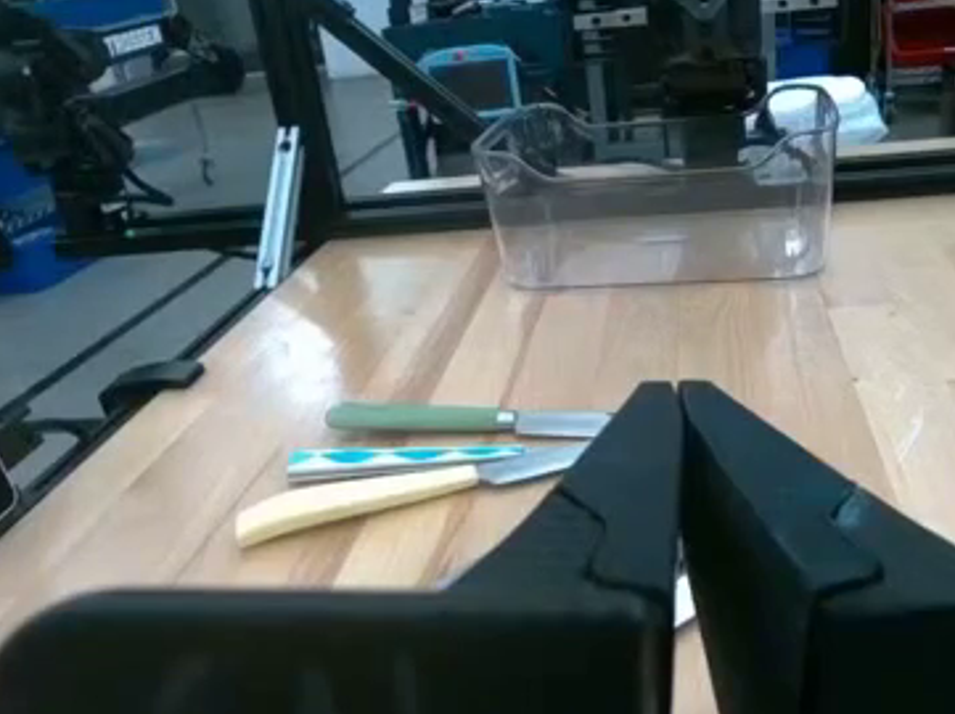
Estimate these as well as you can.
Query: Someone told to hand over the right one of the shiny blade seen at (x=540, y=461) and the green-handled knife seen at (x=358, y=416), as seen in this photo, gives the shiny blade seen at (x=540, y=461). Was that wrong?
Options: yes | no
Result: no
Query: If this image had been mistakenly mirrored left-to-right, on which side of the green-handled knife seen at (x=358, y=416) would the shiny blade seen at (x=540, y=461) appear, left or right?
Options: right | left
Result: left
